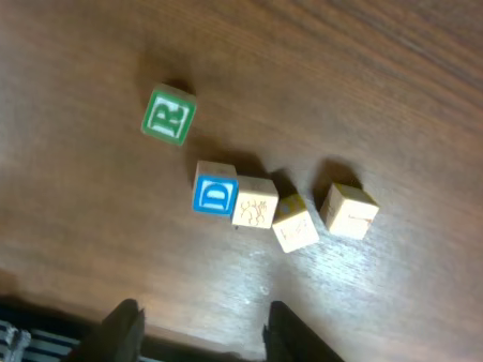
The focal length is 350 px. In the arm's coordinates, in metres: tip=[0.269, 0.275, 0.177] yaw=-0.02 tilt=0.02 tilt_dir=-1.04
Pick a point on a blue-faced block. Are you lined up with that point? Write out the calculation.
Blue-faced block: pixel (215, 192)
Where the gripper would land: (200, 130)
Offset right in the picture ≈ 0.011 m
Offset up in the picture ≈ -0.038 m
Picture right, in the arm's axes = (cos(yaw), sin(yaw)) = (cos(-0.02), sin(-0.02)) = (1.000, -0.020)
Picture up, in the arm's axes = (-sin(yaw), cos(yaw)) = (0.020, 1.000)
Move = offset right × picture right + offset up × picture up = 0.011 × (1.000, -0.020) + (-0.038) × (0.020, 1.000) = (0.010, -0.038) m
Target = tip + move = (0.269, 0.275) + (0.010, -0.038) = (0.279, 0.237) m
Length of the move = √(0.010² + (-0.038)²) = 0.039 m
Lined up (within 0.02 m)? 0.039 ≥ 0.02, so no
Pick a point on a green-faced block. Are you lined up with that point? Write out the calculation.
Green-faced block: pixel (169, 112)
Where the gripper would land: (200, 130)
Offset right in the picture ≈ -0.020 m
Offset up in the picture ≈ 0.020 m
Picture right, in the arm's axes = (cos(yaw), sin(yaw)) = (cos(-0.02), sin(-0.02)) = (1.000, -0.020)
Picture up, in the arm's axes = (-sin(yaw), cos(yaw)) = (0.020, 1.000)
Move = offset right × picture right + offset up × picture up = -0.020 × (1.000, -0.020) + 0.020 × (0.020, 1.000) = (-0.020, 0.020) m
Target = tip + move = (0.269, 0.275) + (-0.020, 0.020) = (0.249, 0.295) m
Length of the move = √((-0.020)² + 0.020²) = 0.028 m
Lined up (within 0.02 m)? 0.028 ≥ 0.02, so no
